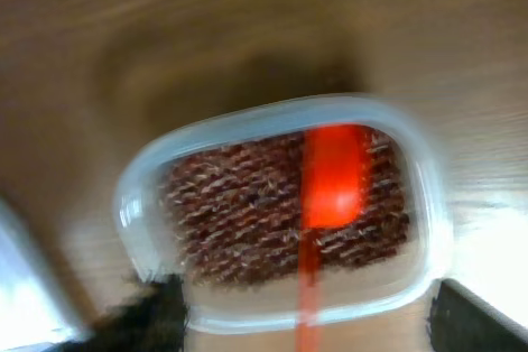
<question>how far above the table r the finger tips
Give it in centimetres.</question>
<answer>15.2</answer>
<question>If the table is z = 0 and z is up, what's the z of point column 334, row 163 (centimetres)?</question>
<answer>5.1</answer>
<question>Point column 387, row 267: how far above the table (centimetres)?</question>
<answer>5.4</answer>
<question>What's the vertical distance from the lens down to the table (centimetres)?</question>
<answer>22.8</answer>
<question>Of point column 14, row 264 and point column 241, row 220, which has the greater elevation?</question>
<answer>point column 241, row 220</answer>
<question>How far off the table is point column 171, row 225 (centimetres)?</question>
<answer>5.2</answer>
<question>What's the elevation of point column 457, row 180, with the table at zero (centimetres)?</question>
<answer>0.0</answer>
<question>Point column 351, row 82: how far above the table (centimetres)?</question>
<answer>0.0</answer>
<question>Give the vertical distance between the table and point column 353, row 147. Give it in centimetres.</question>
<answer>4.8</answer>
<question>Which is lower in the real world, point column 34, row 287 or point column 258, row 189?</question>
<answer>point column 34, row 287</answer>
